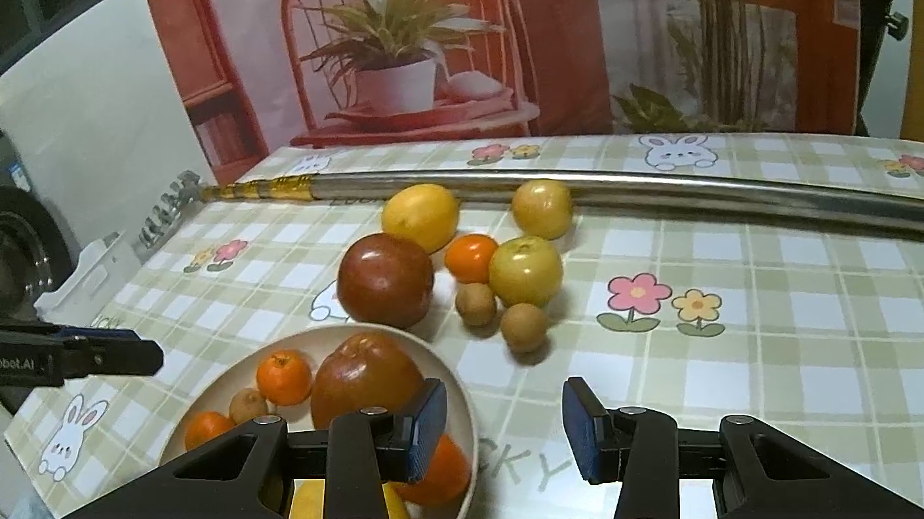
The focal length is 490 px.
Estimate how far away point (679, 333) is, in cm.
27.7
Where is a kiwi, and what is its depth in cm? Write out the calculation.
Position in the image: (522, 326)
Opposite edges: (524, 303), (524, 353)
Span in the image = 353 - 303 = 50 px
True span ≈ 2.9 cm
Depth = focal length * true span / span in the image = 490 * 2.9 / 50 = 28.4 cm
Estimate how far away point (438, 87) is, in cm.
74.5
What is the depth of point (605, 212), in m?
0.392
